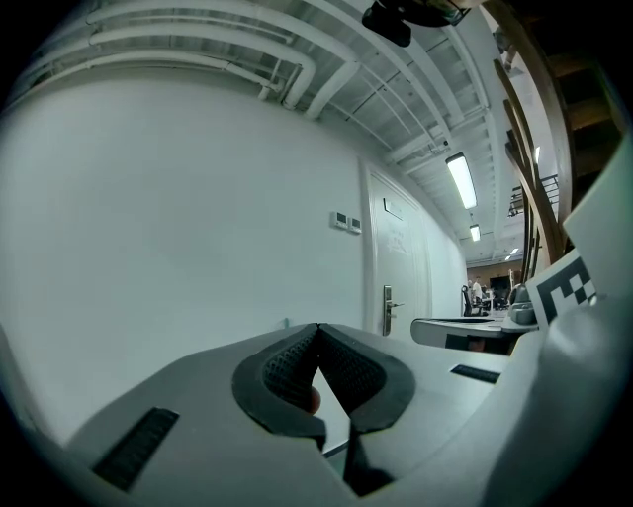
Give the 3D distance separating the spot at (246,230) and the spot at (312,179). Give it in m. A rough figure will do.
Approximately 0.47 metres.
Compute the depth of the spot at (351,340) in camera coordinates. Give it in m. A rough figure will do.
Approximately 0.08 metres.
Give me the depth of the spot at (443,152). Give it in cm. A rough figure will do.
Approximately 114 centimetres.
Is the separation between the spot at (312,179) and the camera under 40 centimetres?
Nope.
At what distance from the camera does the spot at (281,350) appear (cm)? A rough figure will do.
Approximately 7 centimetres.
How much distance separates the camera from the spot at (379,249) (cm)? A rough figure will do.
Approximately 104 centimetres.
